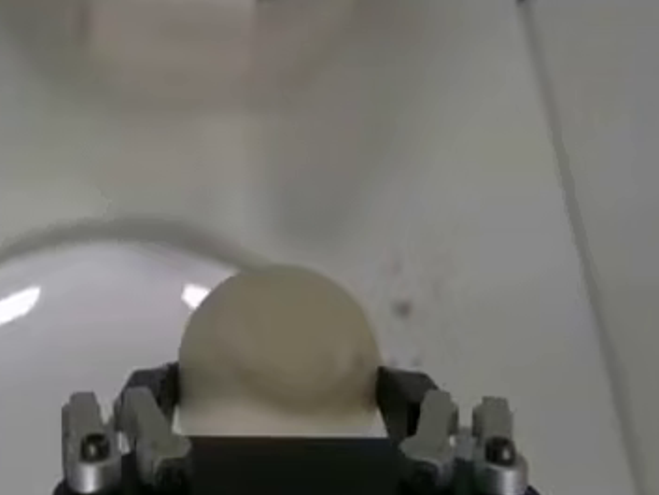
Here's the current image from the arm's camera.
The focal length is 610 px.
> What is the distance between the camera and point column 267, row 486 (cm)?
14.5
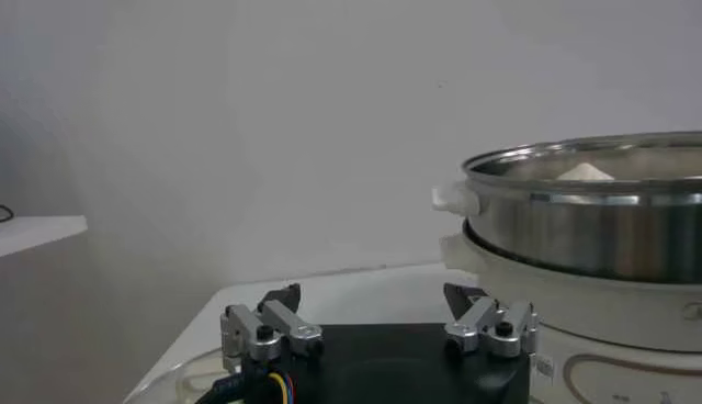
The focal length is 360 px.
> What is the distance between the camera and point column 645, row 315 (cm)?
24.6
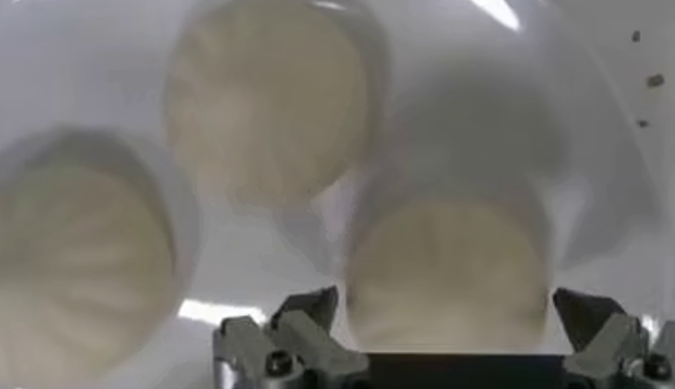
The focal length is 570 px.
> What is the distance between the camera and point column 581, row 288 (cm)?
24.0
